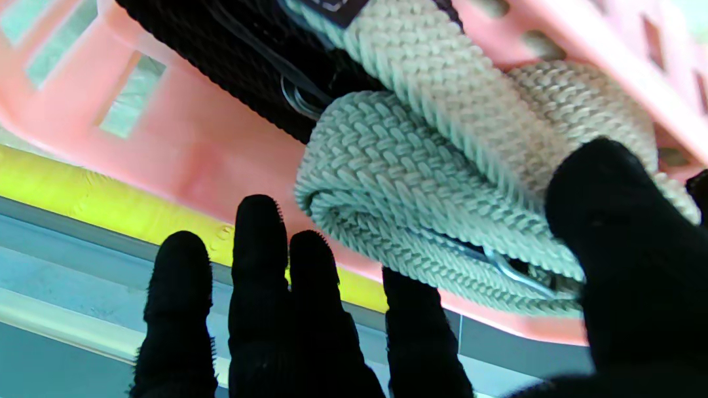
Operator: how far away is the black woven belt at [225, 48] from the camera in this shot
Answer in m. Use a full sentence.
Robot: Along the camera's viewing axis, the black woven belt at [225, 48] is 0.113 metres out.
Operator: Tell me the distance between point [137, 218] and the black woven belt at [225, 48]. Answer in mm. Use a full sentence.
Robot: Between point [137, 218] and the black woven belt at [225, 48], the distance is 348 millimetres.
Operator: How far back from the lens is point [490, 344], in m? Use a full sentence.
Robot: In this image, the depth of point [490, 344] is roughly 0.398 metres.
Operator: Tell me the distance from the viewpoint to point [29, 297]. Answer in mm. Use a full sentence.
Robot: Seen from the camera, point [29, 297] lies at a depth of 337 millimetres.
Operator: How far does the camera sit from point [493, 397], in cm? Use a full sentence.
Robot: The range from the camera to point [493, 397] is 37.1 centimetres.
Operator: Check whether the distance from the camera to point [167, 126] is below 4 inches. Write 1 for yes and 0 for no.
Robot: 0
